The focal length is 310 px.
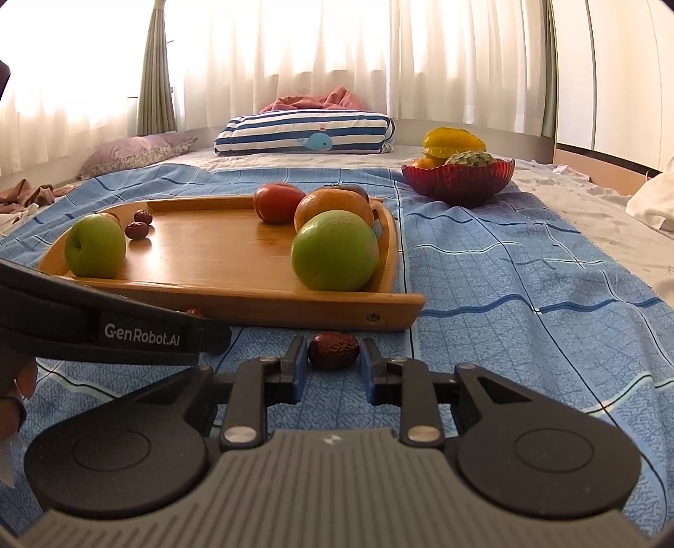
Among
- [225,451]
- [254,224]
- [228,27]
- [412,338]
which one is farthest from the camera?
[228,27]

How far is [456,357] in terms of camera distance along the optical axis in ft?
0.536

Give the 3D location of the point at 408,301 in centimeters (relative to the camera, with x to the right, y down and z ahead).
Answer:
(4.5, 1.9, 18.3)

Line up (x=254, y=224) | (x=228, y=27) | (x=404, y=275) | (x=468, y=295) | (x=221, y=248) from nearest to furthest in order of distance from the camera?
(x=468, y=295)
(x=404, y=275)
(x=221, y=248)
(x=254, y=224)
(x=228, y=27)

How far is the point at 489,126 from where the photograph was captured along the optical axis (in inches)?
55.11

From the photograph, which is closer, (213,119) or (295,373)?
(295,373)

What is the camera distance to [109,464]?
3.9 cm

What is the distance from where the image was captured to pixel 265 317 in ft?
0.625

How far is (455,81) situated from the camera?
4.426ft

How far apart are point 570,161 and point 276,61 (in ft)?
5.213

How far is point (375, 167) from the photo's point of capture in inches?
32.56

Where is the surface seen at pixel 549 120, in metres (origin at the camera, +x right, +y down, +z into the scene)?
(1.172, -0.803, 1.267)

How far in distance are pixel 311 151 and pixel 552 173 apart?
2.992 feet

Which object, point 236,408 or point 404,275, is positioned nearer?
point 236,408

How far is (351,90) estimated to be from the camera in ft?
4.836

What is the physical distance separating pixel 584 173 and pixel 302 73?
1.486 meters

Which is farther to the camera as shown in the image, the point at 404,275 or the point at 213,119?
the point at 213,119

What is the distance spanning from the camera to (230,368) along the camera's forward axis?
15.9cm

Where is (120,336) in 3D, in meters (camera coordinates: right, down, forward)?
(-0.071, 0.022, 0.085)

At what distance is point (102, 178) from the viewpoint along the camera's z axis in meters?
0.613

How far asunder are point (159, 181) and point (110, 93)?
1226mm

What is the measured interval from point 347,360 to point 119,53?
1959mm

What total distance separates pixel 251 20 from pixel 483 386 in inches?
76.49
